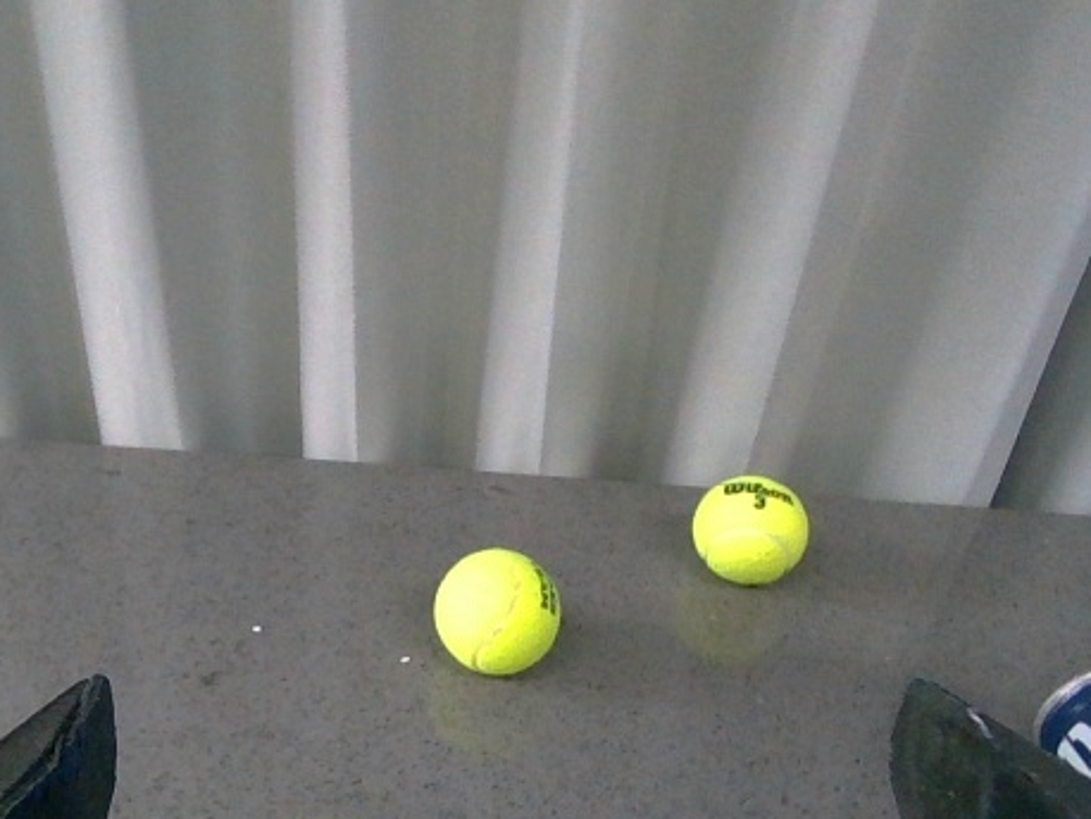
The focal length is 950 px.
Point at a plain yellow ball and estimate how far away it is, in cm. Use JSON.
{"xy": [751, 527], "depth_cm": 57.8}
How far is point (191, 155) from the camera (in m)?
0.621
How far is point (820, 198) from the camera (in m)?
0.594
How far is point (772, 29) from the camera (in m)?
0.559
